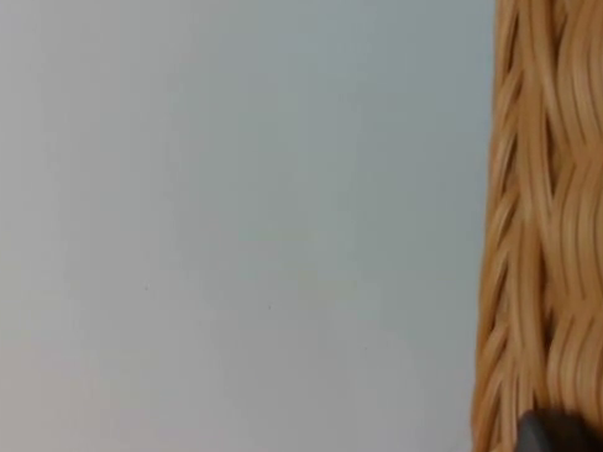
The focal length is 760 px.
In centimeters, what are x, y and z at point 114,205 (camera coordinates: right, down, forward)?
(-6.5, -0.7, 26.5)

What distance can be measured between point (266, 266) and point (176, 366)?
4.8 centimetres

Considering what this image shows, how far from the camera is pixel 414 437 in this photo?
0.924ft

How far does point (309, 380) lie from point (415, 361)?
1.73 inches

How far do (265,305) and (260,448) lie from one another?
1.96 inches

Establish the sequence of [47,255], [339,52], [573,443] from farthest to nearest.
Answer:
[339,52], [47,255], [573,443]

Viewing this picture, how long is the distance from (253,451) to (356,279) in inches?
2.90

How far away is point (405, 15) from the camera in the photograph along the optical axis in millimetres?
326

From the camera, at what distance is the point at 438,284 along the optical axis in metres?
0.299

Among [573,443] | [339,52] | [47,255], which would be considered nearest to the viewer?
[573,443]

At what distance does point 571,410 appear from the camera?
108mm

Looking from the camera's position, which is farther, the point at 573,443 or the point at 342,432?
the point at 342,432

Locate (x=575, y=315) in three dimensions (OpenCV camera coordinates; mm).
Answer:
(40, 13, 110)

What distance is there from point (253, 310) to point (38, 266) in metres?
0.074

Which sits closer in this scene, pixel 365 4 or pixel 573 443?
pixel 573 443

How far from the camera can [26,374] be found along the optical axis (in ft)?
0.800

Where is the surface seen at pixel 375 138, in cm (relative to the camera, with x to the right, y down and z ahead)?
(3.0, -3.5, 30.4)

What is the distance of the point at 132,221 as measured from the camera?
265 mm

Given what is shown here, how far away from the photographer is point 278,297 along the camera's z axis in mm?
276

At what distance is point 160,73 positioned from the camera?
0.281 metres

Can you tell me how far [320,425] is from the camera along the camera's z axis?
0.271 meters

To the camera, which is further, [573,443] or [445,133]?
[445,133]

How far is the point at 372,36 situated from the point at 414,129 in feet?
0.141
